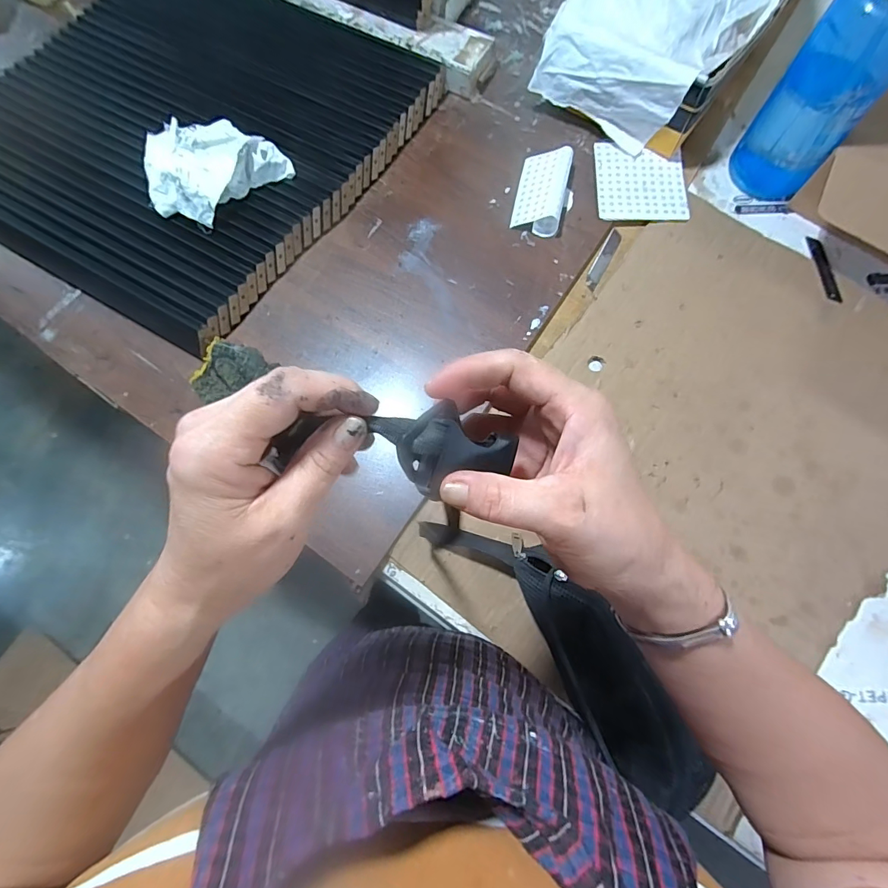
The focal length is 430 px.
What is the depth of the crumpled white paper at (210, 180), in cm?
55.5
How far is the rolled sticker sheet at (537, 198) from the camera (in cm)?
58.4
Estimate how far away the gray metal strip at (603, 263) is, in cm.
59.2
